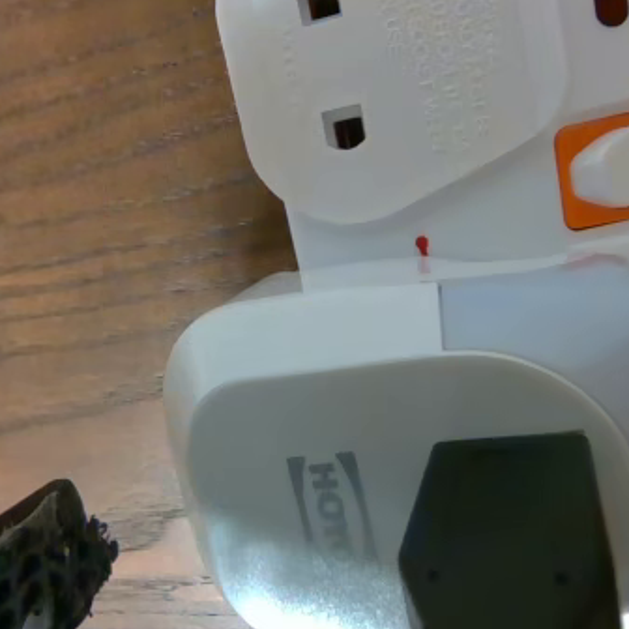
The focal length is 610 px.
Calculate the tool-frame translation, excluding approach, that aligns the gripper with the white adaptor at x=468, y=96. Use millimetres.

right: 19 mm; up: 60 mm

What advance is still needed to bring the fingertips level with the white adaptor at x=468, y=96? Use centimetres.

approximately 1.8 cm

